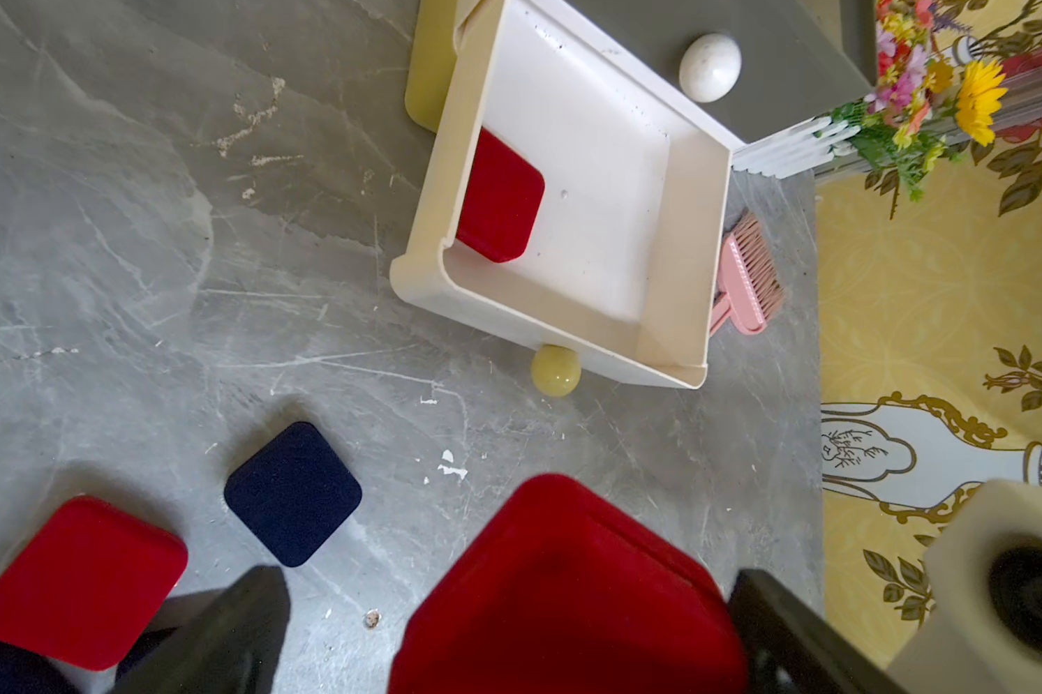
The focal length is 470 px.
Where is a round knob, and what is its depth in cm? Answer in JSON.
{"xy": [712, 61], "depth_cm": 22.8}
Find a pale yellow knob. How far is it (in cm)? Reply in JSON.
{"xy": [553, 361], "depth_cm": 25.9}
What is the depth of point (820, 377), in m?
0.68
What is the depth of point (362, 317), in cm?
30.6
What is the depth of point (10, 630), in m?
0.19
